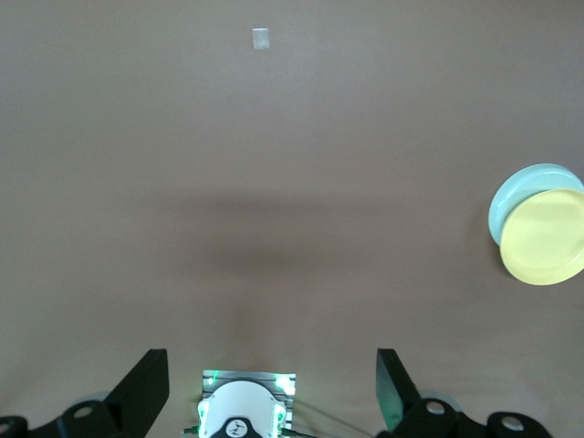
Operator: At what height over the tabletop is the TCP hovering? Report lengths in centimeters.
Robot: 48.3 cm
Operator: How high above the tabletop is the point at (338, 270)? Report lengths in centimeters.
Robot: 0.0 cm
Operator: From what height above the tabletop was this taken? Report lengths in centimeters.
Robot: 62.2 cm
